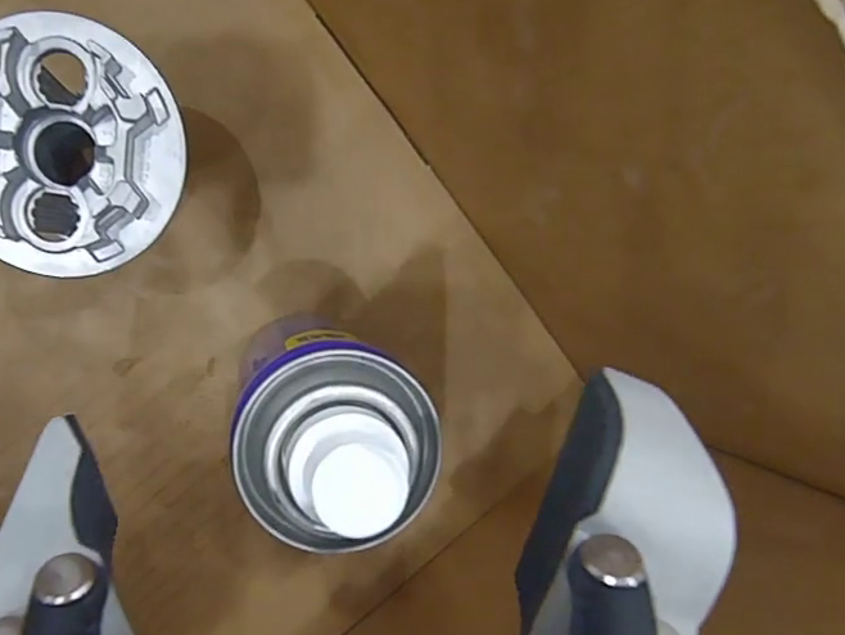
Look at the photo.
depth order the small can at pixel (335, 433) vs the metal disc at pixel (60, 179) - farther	the metal disc
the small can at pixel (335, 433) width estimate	4.5 cm
